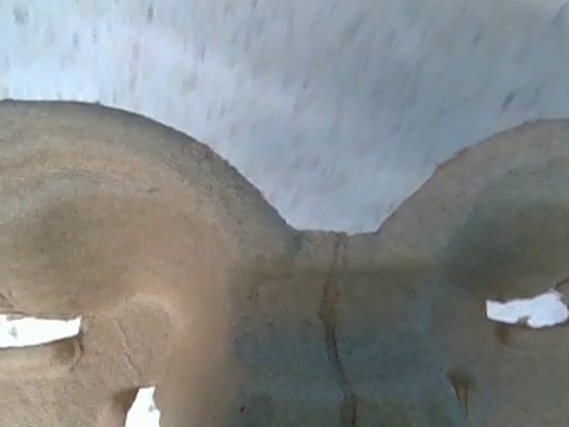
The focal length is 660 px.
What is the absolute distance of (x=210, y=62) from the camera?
0.235 m

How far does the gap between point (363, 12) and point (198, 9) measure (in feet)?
0.192

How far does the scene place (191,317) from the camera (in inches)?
3.95

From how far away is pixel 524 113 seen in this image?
0.235 meters

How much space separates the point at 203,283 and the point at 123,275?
16 mm

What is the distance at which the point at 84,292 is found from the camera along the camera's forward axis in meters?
0.105

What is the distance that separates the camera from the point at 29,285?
0.102 meters

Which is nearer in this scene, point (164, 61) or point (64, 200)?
point (64, 200)

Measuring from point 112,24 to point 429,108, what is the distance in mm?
115

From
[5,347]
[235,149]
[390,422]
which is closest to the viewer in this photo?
[390,422]

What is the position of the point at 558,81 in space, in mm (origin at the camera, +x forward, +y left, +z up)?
(235, -100, 49)

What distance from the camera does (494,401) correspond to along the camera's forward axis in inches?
4.19

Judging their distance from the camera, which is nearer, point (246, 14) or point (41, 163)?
point (41, 163)

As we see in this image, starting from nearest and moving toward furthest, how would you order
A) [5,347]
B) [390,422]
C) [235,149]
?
[390,422] < [5,347] < [235,149]

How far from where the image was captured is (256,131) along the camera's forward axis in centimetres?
23.4

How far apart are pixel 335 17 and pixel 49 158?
168 mm

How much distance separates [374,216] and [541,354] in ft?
0.418

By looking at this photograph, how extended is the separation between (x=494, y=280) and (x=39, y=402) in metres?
0.079

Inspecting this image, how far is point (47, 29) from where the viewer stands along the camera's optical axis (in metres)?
0.235

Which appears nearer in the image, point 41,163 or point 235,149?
point 41,163

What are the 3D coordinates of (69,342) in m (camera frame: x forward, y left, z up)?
(0.112, 0.036, -0.022)

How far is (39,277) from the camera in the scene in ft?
0.330

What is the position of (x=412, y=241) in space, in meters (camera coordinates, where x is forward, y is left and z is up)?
(0.087, -0.017, -0.004)
